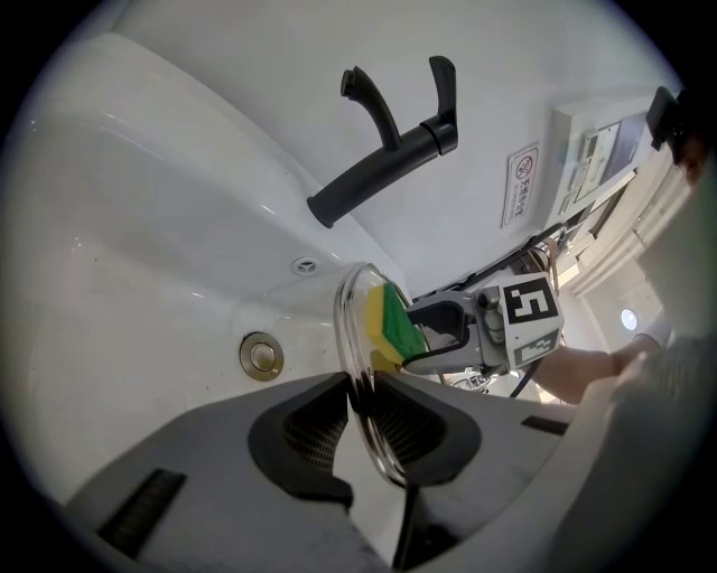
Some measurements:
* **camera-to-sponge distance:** 16.9 centimetres
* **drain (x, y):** (260,355)
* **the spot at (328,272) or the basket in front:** Can't see any basket
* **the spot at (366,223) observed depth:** 32.1 centimetres
